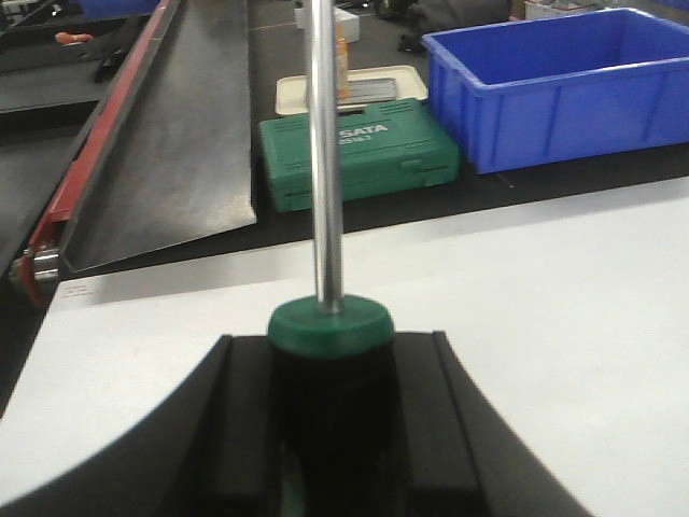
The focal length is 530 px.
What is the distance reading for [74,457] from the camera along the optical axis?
2.007 feet

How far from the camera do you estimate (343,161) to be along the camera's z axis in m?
0.91

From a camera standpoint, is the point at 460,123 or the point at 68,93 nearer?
the point at 460,123

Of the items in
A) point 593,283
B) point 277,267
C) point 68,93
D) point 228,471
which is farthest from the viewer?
point 68,93

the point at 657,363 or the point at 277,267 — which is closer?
the point at 657,363

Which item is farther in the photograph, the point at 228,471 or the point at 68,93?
the point at 68,93

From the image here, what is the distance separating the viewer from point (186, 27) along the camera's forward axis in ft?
6.66

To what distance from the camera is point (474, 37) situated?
1152 mm

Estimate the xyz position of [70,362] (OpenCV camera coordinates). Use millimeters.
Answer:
(-363, 178, 745)

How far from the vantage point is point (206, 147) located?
1128 millimetres

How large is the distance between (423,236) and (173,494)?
0.86m

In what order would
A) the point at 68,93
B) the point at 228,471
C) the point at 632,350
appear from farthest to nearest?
1. the point at 68,93
2. the point at 632,350
3. the point at 228,471

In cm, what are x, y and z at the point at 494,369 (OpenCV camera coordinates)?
(20.3, 16.9, 66.6)

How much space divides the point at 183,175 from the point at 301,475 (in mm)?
985

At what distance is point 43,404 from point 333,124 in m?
0.73

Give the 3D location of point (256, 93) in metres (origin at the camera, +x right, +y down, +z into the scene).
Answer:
(-0.201, -0.379, 1.431)

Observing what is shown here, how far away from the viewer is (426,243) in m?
0.89

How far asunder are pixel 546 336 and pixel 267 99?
0.95 metres

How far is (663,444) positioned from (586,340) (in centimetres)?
15.4

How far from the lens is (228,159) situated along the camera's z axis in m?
1.06

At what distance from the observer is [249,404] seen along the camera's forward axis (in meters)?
0.09

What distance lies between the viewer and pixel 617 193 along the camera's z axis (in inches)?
37.78

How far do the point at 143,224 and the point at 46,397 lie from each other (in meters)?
0.31
